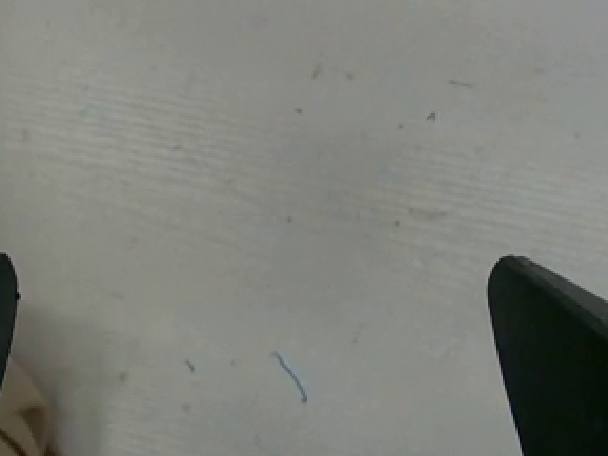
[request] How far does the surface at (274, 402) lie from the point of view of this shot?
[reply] about 0.350 m
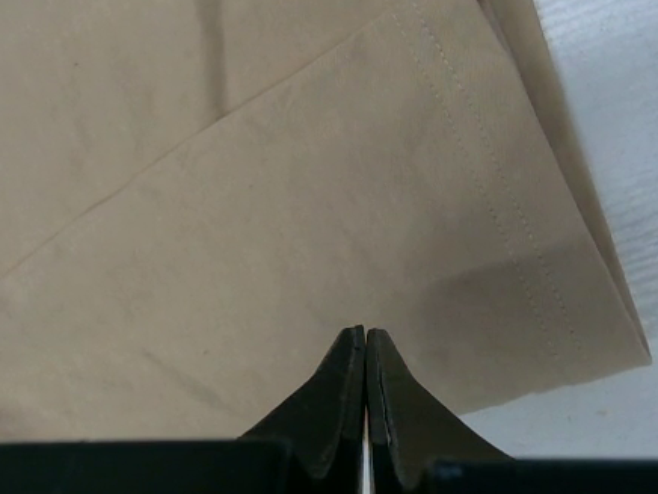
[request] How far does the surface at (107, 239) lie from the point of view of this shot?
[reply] about 0.217 m
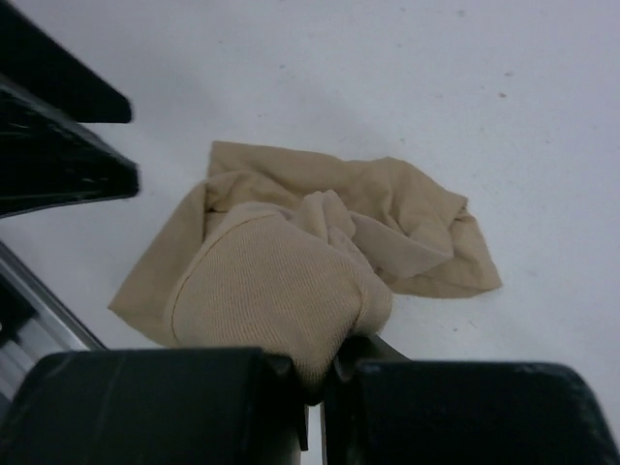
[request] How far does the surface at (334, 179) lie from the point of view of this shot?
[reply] about 0.379 m
